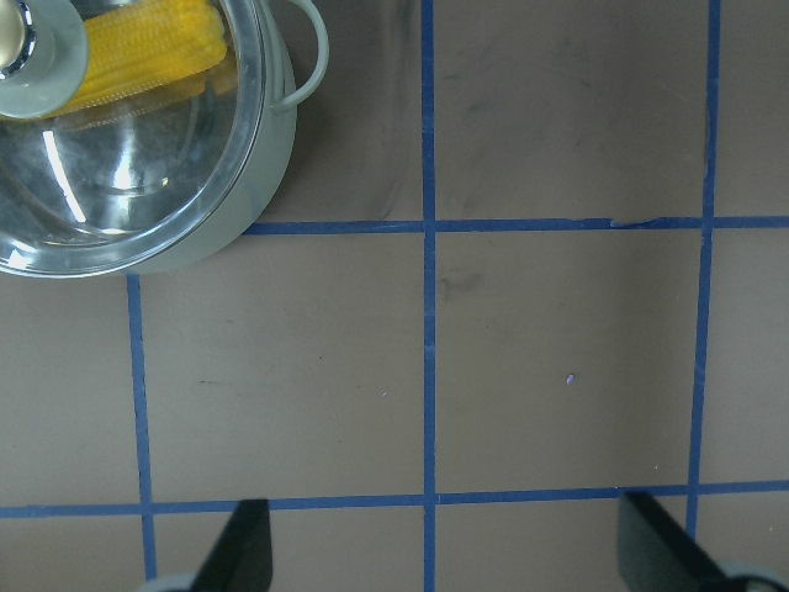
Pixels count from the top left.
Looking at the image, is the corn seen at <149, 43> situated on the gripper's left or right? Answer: From what I can see, left.
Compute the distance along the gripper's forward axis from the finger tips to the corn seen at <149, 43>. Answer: Roughly 21.7 cm ahead of the tips.
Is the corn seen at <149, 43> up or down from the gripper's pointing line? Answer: The gripper should go up.
